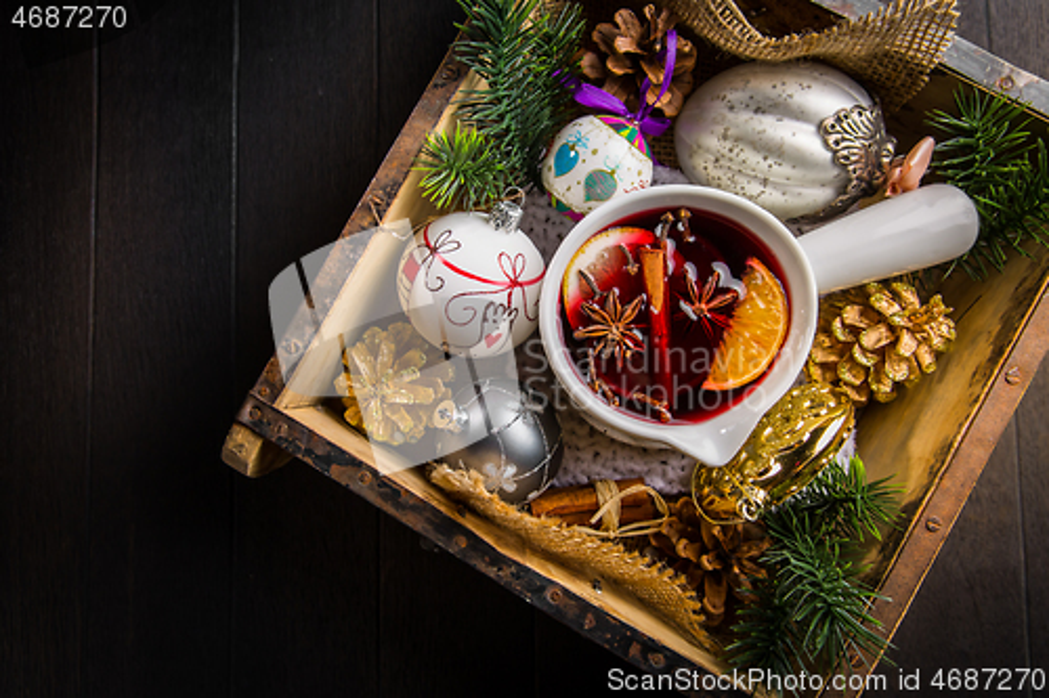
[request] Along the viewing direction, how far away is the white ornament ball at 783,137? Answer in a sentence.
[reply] Its depth is about 32.5 cm.
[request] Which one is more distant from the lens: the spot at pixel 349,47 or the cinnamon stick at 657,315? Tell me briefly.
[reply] Farther: the spot at pixel 349,47
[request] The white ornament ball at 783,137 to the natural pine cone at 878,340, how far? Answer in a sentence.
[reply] That's roughly 10.2 cm.
